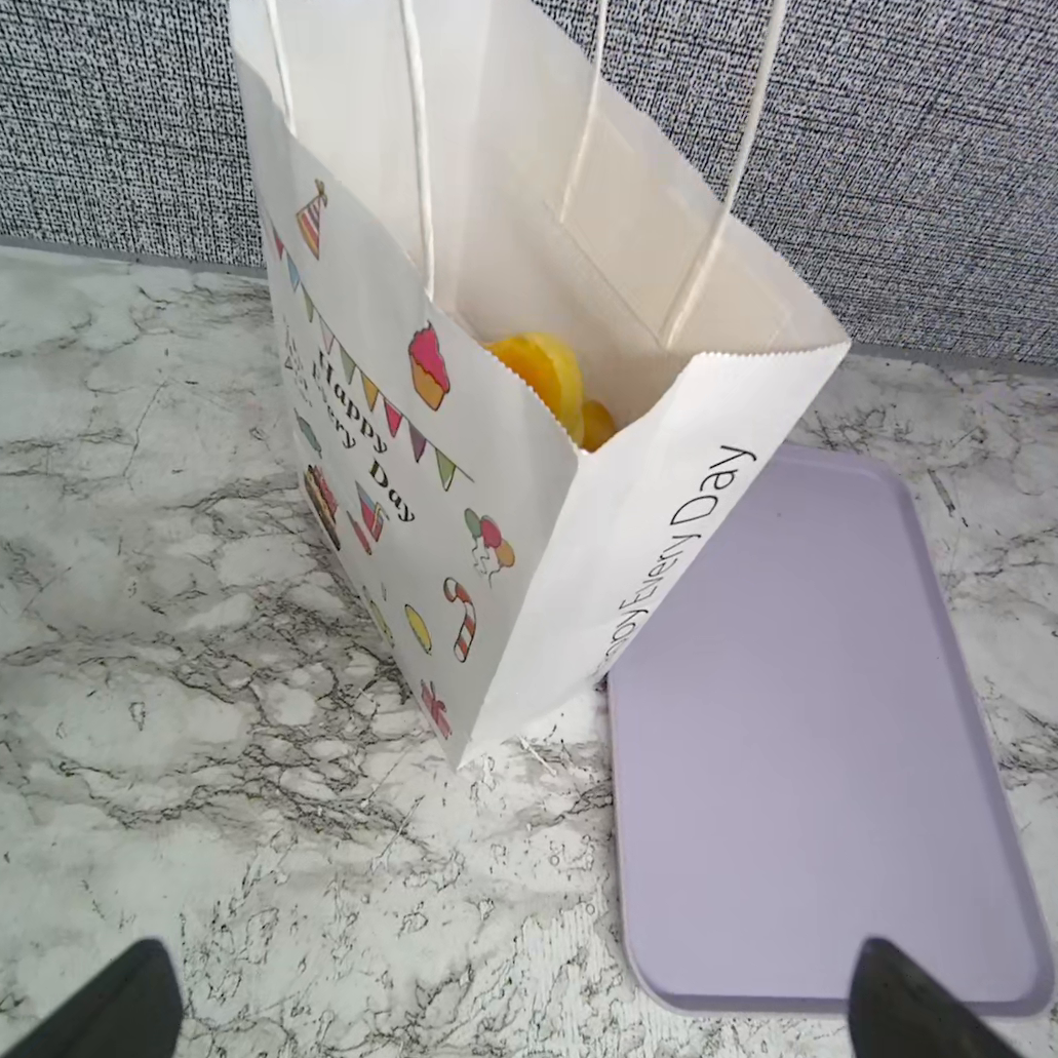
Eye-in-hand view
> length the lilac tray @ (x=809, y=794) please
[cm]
38.1 cm
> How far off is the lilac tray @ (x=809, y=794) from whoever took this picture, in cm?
43.6 cm
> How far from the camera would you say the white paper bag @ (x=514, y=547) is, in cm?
22.4 cm
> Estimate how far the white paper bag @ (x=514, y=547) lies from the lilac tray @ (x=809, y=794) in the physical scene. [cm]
31.4 cm
